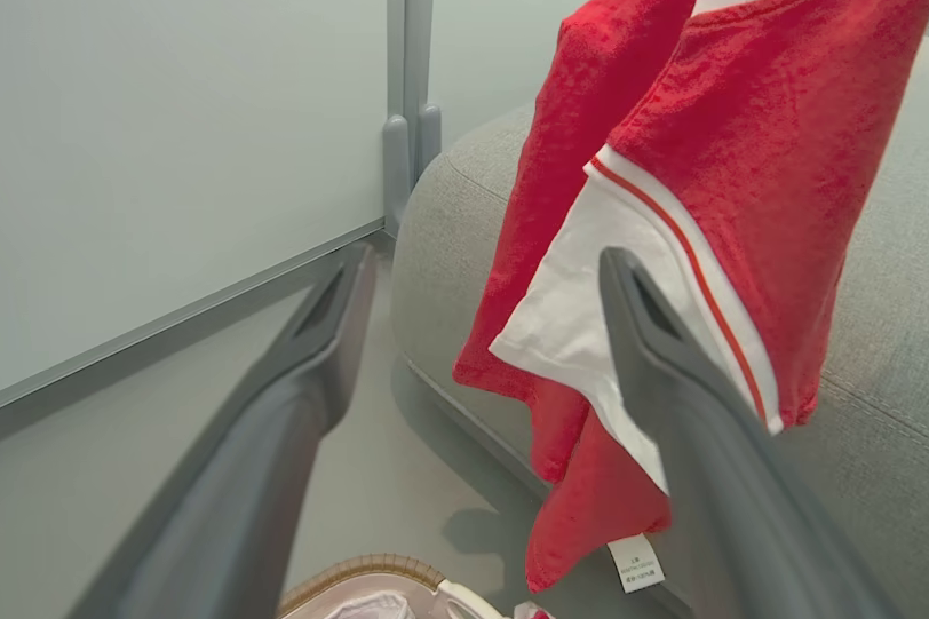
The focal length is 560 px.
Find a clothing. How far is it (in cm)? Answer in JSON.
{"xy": [731, 63], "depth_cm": 20.7}
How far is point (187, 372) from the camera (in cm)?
70.1
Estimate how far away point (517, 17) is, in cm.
88.0
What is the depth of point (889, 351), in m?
0.324
